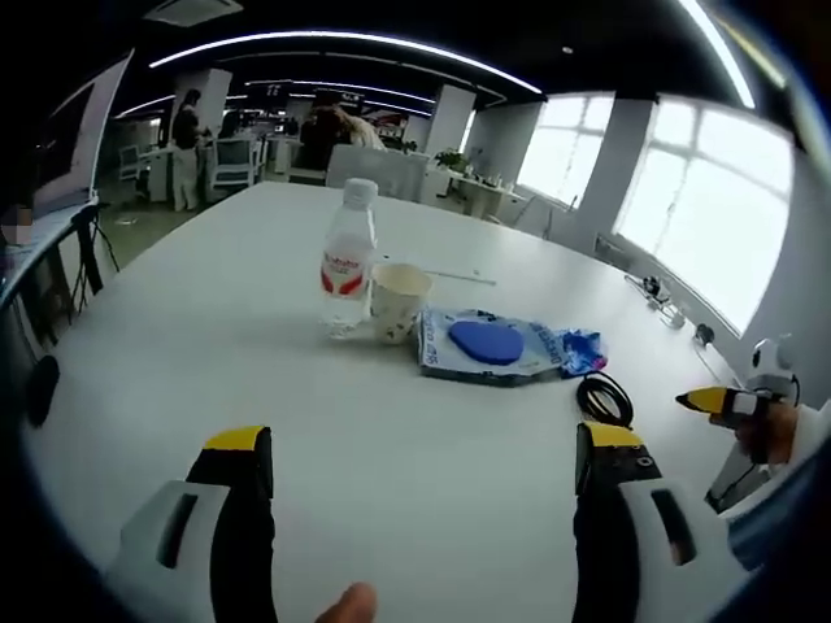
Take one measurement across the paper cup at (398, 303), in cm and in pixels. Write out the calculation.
Physical span ≈ 5.9 cm
Edges: (370, 301), (422, 305)
Apparent span = √((422 - 370)² + (305 - 301)²) = 52 px
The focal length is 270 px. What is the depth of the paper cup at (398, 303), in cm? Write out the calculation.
Depth = focal length · physical span / apparent span = 270 · 5.9 / 52 = 30.6 cm
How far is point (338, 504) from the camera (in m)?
0.16
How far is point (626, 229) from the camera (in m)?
2.12
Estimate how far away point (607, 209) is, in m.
2.31
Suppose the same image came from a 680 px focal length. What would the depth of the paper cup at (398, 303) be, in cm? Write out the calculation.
Depth = focal length · physical span / apparent span = 680 · 5.9 / 52 = 77.2 cm
